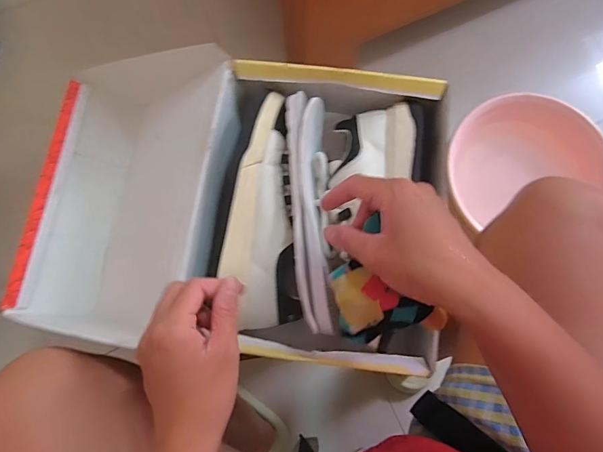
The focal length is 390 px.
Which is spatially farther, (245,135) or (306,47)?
(306,47)

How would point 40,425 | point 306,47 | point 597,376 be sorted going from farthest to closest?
point 306,47 > point 40,425 > point 597,376

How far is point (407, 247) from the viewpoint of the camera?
0.25 metres

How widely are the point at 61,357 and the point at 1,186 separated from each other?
0.71m

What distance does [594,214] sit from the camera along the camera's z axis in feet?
1.09

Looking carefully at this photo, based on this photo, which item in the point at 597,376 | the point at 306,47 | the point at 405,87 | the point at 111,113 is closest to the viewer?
the point at 597,376

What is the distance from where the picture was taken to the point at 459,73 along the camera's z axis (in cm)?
172.8

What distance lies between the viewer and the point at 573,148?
752 mm

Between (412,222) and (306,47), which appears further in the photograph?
(306,47)

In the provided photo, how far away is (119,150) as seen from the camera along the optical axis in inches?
21.10

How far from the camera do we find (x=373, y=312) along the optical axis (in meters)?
0.28

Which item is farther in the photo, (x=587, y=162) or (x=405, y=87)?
(x=587, y=162)

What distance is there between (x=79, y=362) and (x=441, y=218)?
1.113 feet

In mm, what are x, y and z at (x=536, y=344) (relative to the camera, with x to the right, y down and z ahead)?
(140, 70, 228)

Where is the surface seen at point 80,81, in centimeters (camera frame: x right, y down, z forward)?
(-28.3, -18.7, 51.6)

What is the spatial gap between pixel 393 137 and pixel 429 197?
15.5 cm

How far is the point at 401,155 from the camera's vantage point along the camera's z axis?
1.270 ft

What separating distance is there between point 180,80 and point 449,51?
144.2 centimetres

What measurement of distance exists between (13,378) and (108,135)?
1.008ft

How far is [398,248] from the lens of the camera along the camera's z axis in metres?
0.25

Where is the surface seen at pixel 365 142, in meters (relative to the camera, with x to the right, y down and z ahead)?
(0.067, -0.086, 0.397)

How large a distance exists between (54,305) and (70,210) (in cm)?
11.5

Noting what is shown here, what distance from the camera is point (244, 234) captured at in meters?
0.38
